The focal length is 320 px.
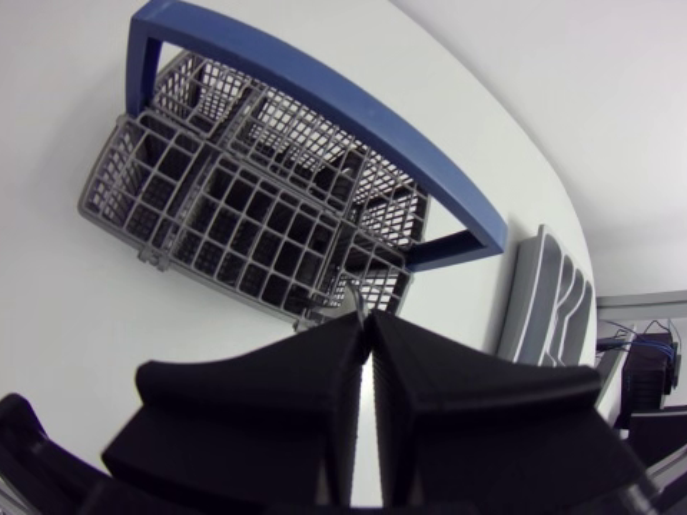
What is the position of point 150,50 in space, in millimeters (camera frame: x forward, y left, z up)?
(104, 88, 89)

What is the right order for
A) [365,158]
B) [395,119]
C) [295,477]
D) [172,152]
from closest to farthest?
[295,477]
[395,119]
[172,152]
[365,158]

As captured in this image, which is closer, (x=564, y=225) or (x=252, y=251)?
(x=252, y=251)

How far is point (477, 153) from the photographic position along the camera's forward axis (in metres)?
0.477

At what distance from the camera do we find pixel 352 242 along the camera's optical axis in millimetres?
211

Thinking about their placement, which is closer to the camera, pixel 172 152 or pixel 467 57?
pixel 172 152

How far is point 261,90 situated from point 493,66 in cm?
50.9

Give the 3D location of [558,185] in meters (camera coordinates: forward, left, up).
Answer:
(0.629, -0.506, 0.164)

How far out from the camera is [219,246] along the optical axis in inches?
6.85

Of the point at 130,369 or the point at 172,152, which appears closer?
the point at 172,152

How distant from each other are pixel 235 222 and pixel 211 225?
0.057 feet

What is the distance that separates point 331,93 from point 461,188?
68 millimetres

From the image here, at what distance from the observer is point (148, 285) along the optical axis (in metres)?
0.250

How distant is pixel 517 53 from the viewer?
0.433m

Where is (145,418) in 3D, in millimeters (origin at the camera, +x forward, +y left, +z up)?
(40, 32, -26)

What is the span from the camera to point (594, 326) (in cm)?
68.9

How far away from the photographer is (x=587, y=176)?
23.87 inches

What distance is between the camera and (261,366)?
0.052 meters

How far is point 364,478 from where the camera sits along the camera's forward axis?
328mm

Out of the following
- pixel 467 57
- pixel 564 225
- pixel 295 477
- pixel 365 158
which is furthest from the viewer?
pixel 564 225

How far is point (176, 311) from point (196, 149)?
0.514 feet

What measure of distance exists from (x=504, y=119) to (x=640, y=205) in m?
0.482

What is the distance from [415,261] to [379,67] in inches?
12.61
